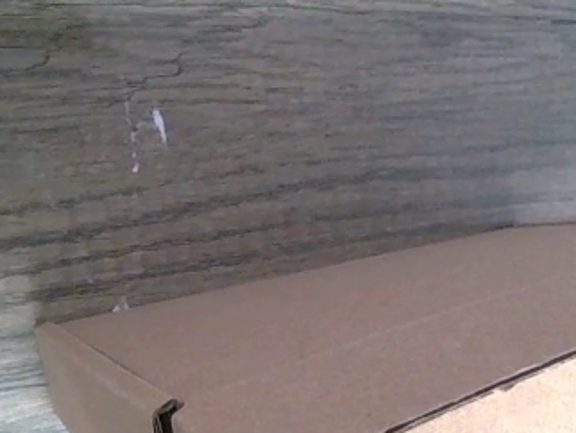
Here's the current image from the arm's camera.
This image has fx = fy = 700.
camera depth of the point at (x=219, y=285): 25 cm
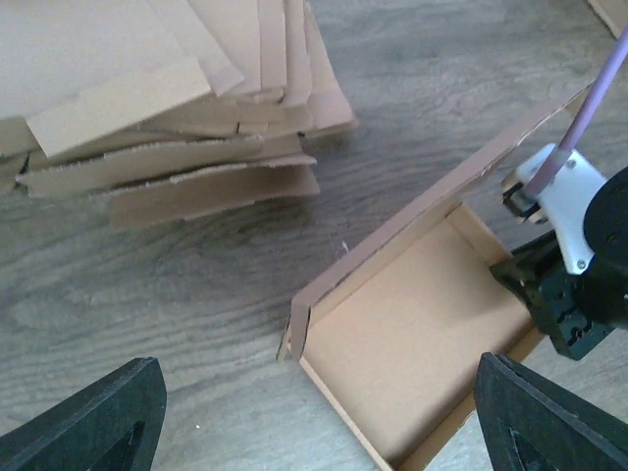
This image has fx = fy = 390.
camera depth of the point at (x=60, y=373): 29 cm
